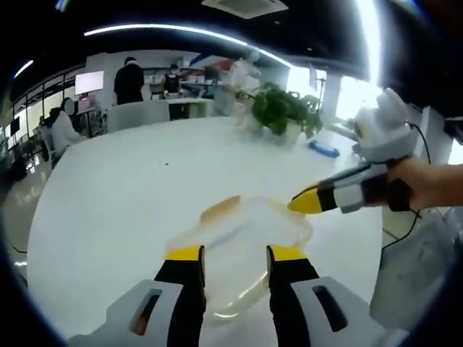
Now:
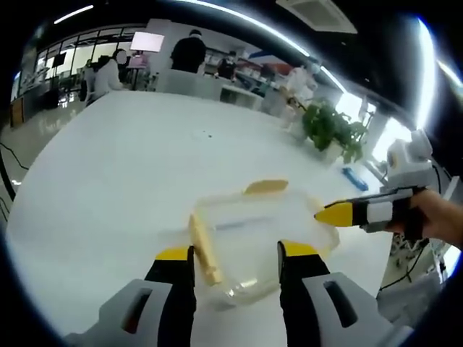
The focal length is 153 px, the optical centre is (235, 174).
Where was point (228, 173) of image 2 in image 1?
[193, 194]
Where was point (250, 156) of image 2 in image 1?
[211, 168]
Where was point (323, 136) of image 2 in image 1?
[277, 122]
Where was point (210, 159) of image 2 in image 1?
[174, 187]
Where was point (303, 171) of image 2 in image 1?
[267, 163]
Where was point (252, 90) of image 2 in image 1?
[202, 95]
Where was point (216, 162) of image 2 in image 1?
[180, 187]
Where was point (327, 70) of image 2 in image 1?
[268, 52]
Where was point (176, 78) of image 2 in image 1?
[125, 112]
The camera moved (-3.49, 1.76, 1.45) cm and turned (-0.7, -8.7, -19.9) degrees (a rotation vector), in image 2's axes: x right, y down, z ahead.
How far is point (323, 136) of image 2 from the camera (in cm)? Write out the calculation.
In image 1: (277, 122)
Lens distortion: too large to triangulate
Depth ≈ 60.0 cm
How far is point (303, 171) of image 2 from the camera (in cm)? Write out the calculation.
In image 1: (267, 163)
Lens distortion: too large to triangulate
Depth ≈ 46.3 cm
